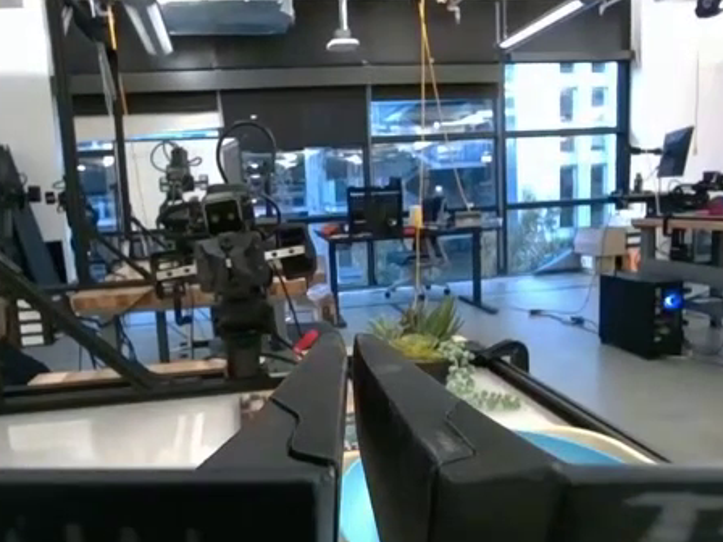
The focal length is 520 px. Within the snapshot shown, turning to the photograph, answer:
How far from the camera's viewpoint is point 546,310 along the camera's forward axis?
13.085ft

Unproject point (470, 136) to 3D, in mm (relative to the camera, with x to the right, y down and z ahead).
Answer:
(963, -1212, 4861)

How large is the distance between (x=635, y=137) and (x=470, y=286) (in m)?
2.051

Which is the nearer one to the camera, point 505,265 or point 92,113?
point 92,113

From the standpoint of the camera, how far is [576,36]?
16.210 feet

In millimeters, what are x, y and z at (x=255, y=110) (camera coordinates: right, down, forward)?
(-913, -1377, 4454)

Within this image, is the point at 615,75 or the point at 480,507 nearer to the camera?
the point at 480,507

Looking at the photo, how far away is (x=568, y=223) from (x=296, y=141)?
2.673 m

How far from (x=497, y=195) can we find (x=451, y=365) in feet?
14.755

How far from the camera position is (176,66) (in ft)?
13.998

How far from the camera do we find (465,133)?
4.851m

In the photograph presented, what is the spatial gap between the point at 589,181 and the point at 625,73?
102.3 centimetres

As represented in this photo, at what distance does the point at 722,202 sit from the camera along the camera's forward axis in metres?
3.223

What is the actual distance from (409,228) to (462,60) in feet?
5.341

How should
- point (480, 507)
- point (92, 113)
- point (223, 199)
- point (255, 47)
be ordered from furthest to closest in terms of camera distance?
point (255, 47) > point (92, 113) > point (223, 199) > point (480, 507)

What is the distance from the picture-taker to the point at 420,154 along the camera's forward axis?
4.790 metres

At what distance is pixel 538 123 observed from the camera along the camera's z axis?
4.984m

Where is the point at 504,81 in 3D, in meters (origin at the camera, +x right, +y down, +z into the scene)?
(1.265, -1.701, 4.870)

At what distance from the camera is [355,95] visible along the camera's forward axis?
462.1cm

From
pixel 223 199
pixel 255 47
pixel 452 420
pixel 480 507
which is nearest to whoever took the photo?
pixel 480 507

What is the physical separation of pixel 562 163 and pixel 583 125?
397mm

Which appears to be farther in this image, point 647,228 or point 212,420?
point 647,228

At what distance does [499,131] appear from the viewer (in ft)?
16.105
